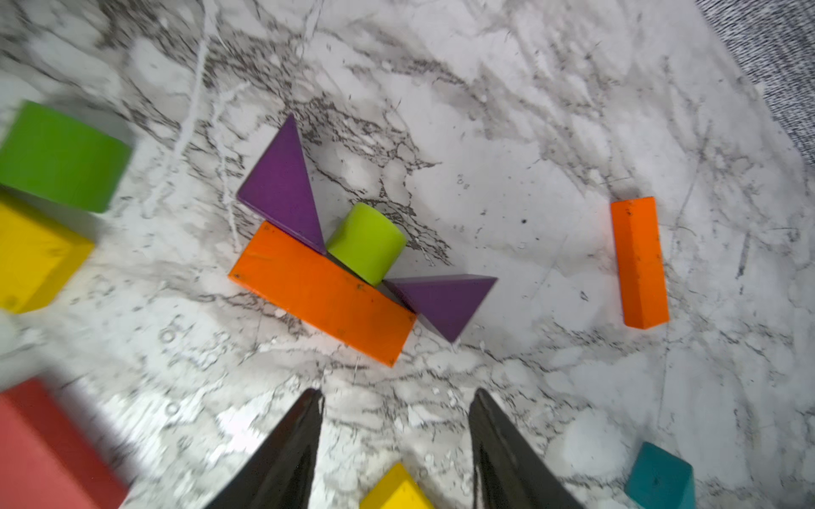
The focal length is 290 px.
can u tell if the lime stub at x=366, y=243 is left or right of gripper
I'd say left.

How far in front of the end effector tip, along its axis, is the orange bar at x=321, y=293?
5.1 centimeters.

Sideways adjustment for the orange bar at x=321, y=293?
Roughly 3.8 centimeters left.

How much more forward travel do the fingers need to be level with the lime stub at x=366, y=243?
Estimated 6.6 centimeters.

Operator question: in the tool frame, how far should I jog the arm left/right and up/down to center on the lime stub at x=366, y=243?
Go 1.7 centimeters left and 2.6 centimeters up.

